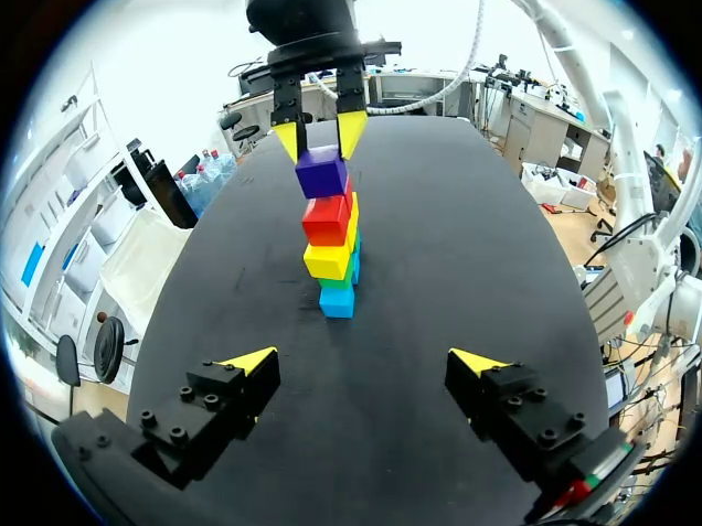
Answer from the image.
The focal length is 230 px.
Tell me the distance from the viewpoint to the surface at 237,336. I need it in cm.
About 25.0 centimeters.
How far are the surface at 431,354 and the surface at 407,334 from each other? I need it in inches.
About 1.3 inches.
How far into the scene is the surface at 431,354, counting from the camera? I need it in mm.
About 210 millimeters.
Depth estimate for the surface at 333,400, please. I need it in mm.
About 195 millimeters.
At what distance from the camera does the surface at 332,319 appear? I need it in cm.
About 25.1 centimeters.
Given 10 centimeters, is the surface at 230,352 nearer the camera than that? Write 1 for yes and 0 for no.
0
